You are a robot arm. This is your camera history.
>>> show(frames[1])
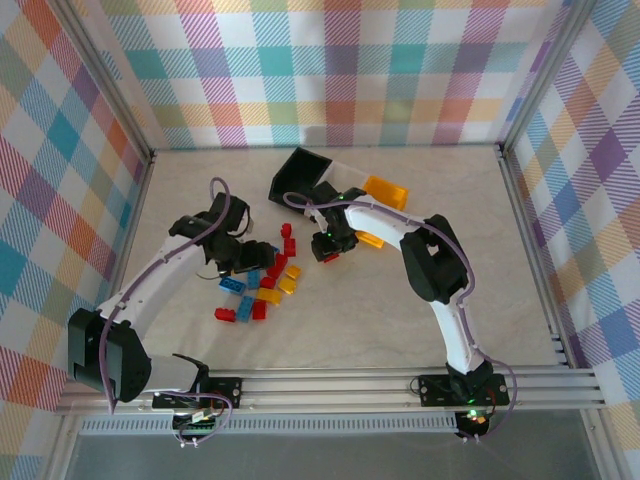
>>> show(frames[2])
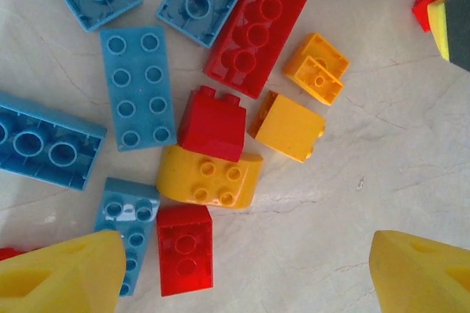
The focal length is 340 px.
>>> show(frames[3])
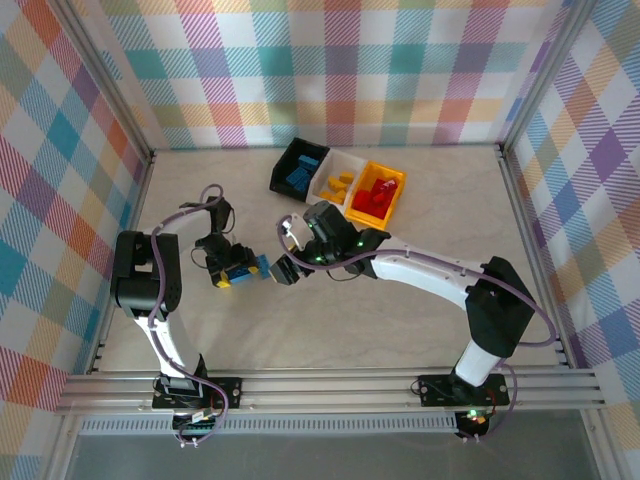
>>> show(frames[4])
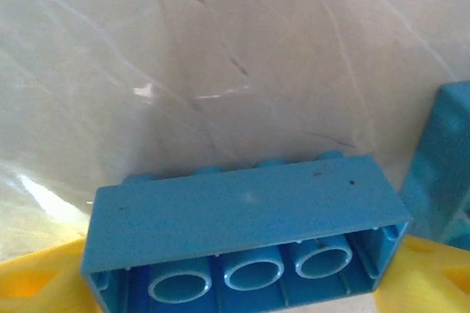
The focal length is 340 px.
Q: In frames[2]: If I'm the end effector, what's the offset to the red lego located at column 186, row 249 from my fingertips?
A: 35 mm left, then 85 mm down, then 79 mm forward
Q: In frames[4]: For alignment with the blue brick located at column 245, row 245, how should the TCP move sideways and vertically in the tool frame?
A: 1 mm left, then 26 mm up
